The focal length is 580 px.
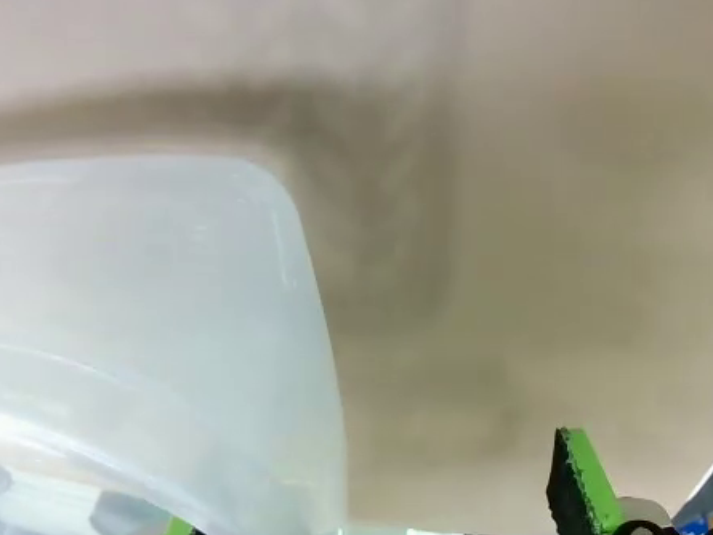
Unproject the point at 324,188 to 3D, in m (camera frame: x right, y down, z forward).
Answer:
(-0.008, -0.021, 0.153)

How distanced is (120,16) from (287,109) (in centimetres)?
4.9

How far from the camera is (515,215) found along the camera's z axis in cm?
15.1

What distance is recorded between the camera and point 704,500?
112.3 cm

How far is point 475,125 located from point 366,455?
146 mm

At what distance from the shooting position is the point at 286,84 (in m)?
0.136

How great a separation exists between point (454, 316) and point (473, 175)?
49mm

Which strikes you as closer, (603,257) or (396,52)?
(396,52)

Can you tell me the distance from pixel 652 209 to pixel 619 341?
5.1cm

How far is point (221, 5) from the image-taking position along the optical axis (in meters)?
0.125

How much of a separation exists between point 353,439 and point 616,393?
0.102 meters

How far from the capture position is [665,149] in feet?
0.430

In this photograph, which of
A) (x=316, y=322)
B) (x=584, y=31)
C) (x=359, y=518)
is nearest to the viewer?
(x=584, y=31)

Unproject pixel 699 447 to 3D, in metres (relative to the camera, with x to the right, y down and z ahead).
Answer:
(0.141, 0.072, 0.203)

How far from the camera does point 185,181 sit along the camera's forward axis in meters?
0.151

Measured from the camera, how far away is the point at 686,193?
137 millimetres

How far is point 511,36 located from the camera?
121mm

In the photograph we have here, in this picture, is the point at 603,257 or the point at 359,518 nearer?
the point at 603,257

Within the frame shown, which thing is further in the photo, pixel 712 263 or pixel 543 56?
pixel 712 263

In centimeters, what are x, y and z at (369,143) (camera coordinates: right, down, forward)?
(0.3, -3.1, 14.4)

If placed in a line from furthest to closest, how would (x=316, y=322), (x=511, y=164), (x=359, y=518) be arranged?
1. (x=359, y=518)
2. (x=316, y=322)
3. (x=511, y=164)

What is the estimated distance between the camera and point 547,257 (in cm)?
15.7

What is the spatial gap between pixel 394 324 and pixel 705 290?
98 millimetres
